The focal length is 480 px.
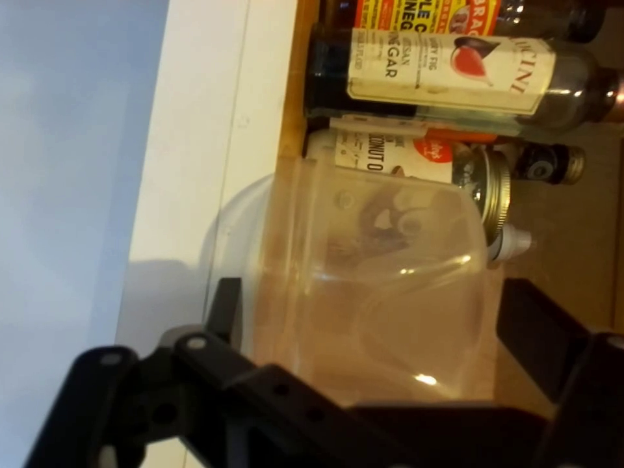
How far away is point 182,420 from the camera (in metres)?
0.114

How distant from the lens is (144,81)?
0.496 m

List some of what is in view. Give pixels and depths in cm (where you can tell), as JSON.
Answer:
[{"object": "lidded jar", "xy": [403, 153], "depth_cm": 32.0}, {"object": "clear bowl", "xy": [410, 293]}]

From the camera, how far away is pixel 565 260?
0.448 m

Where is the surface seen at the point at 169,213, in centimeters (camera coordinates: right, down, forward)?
(-5.3, -0.8, 17.2)

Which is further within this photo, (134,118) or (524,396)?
(134,118)

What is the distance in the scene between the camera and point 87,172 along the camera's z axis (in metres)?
0.483

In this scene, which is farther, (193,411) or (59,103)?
(59,103)

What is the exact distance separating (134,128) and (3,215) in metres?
0.163

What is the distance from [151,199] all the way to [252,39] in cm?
7.1

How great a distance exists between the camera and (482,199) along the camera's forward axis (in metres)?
0.317

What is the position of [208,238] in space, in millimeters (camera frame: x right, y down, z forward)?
(-38, 2, 171)

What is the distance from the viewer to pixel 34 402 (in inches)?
18.22

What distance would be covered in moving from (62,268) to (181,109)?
37.0 centimetres

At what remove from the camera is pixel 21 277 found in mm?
470

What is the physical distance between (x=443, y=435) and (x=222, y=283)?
0.263 feet

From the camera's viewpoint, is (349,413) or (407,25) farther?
(407,25)

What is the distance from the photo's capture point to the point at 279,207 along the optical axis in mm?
173
